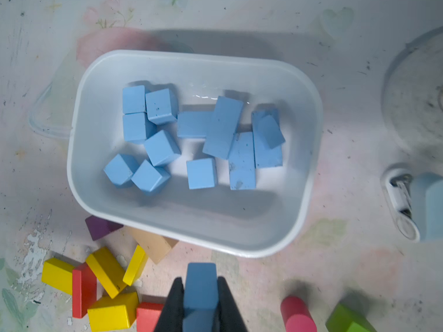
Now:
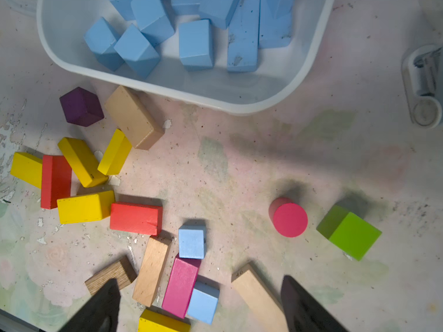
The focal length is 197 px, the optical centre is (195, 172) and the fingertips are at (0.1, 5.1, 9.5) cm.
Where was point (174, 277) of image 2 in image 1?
out of view
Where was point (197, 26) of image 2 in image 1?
[202, 164]
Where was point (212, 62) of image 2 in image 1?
[216, 183]
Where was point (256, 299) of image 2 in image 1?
out of view
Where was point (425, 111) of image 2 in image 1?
[406, 227]
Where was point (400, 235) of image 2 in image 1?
[402, 329]
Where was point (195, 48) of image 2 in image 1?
[202, 182]
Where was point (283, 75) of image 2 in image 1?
[281, 194]
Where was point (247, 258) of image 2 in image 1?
out of view
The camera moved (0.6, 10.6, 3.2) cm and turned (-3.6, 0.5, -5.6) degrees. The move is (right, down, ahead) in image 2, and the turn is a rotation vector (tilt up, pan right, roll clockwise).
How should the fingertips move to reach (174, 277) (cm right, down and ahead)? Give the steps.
Match in image 1: out of view, so can't triangulate
Depth ≈ 21.9 cm
Right of the camera ≈ -2.3 cm
Down from the camera ≈ 10.8 cm
From the fingertips = (right, down, depth) - fingertips = (-2.3, 10.8, 21.9) - (0.1, 5.1, 9.5) = (-2.4, 5.7, 12.4) cm
Between the fingers? no
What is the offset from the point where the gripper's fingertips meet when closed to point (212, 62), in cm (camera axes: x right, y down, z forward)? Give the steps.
Match in image 1: (216, 183)
Lens distortion: small, but non-square pixels can throw off triangulation
Depth ≈ 20.4 cm
Right of the camera ≈ 1.8 cm
Down from the camera ≈ -10.6 cm
From the fingertips = (right, down, depth) - fingertips = (1.8, -10.6, 20.4) - (0.1, 5.1, 9.5) = (1.7, -15.7, 10.9) cm
Between the fingers? no
